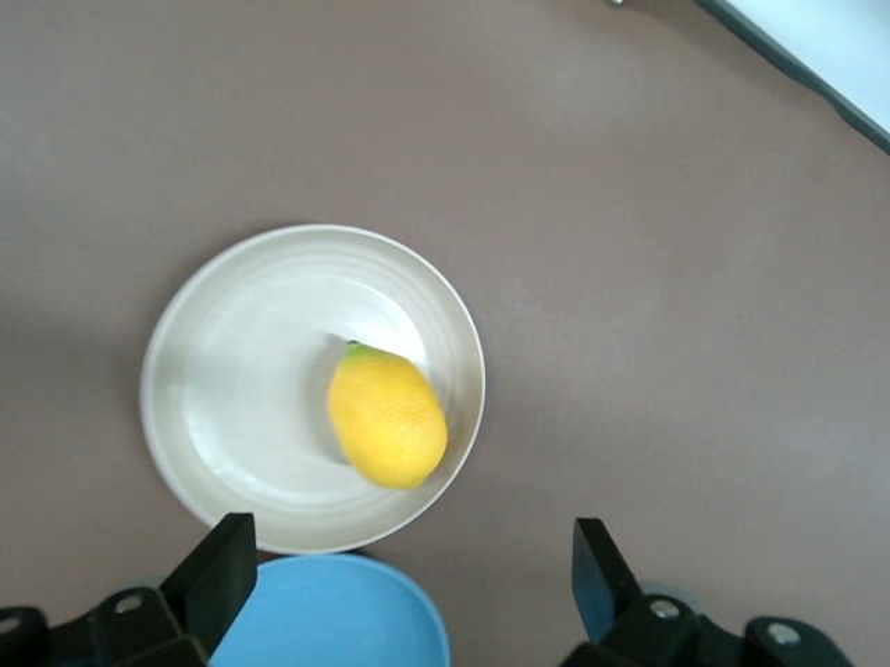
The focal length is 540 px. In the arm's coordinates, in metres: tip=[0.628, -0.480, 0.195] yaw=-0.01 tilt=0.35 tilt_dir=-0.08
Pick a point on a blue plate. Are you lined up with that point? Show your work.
Blue plate: at (333, 617)
Spot straight below the gripper: (341, 426)
Error right in the picture ≈ -0.006 m
Error up in the picture ≈ -0.137 m
Picture right, in the arm's axes = (cos(yaw), sin(yaw)) = (cos(-0.01), sin(-0.01)) = (1.000, -0.010)
Picture up, in the arm's axes = (-sin(yaw), cos(yaw)) = (0.010, 1.000)
Move = error right × picture right + error up × picture up = -0.006 × (1.000, -0.010) + (-0.137) × (0.010, 1.000) = (-0.007, -0.137) m
Goal = tip + move = (0.628, -0.480) + (-0.007, -0.137) = (0.621, -0.617) m
Length of the move = √((-0.007)² + (-0.137)²) = 0.137 m
Lined up (within 0.02 m)? 0.137 ≥ 0.02, so no
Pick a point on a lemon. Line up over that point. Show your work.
Lemon: at (385, 417)
Spot straight below the gripper: (341, 426)
Error right in the picture ≈ 0.021 m
Error up in the picture ≈ 0.006 m
Picture right, in the arm's axes = (cos(yaw), sin(yaw)) = (cos(-0.01), sin(-0.01)) = (1.000, -0.010)
Picture up, in the arm's axes = (-sin(yaw), cos(yaw)) = (0.010, 1.000)
Move = error right × picture right + error up × picture up = 0.021 × (1.000, -0.010) + 0.006 × (0.010, 1.000) = (0.021, 0.006) m
Goal = tip + move = (0.628, -0.480) + (0.021, 0.006) = (0.649, -0.474) m
Length of the move = √(0.021² + 0.006²) = 0.022 m
Lined up before moving (within 0.02 m)? 0.022 ≥ 0.02, so no
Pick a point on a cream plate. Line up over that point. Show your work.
Cream plate: at (235, 417)
Spot straight below the gripper: (341, 426)
Error right in the picture ≈ -0.056 m
Error up in the picture ≈ 0.001 m
Picture right, in the arm's axes = (cos(yaw), sin(yaw)) = (cos(-0.01), sin(-0.01)) = (1.000, -0.010)
Picture up, in the arm's axes = (-sin(yaw), cos(yaw)) = (0.010, 1.000)
Move = error right × picture right + error up × picture up = -0.056 × (1.000, -0.010) + 0.001 × (0.010, 1.000) = (-0.056, 0.002) m
Goal = tip + move = (0.628, -0.480) + (-0.056, 0.002) = (0.572, -0.478) m
Length of the move = √((-0.056)² + 0.002²) = 0.056 m
Lined up before moving (within 0.02 m)? 0.056 ≥ 0.02, so no
